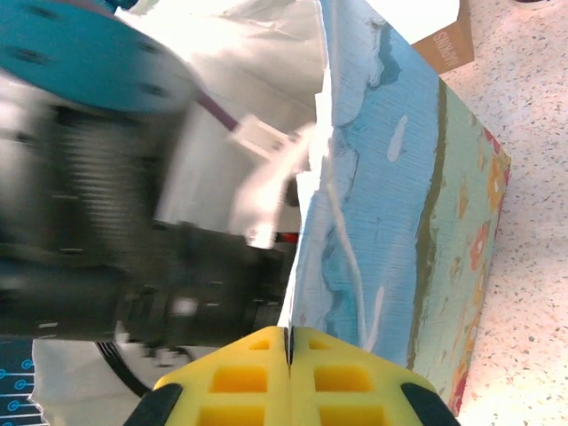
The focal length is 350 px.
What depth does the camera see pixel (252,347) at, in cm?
Somewhere near 7.9 cm.
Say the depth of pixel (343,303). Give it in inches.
Maybe 4.6 in.
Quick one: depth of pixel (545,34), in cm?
About 32.2 cm from the camera.
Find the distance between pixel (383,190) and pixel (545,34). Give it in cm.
About 32.4 cm apart.
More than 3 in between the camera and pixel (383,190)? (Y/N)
Y.
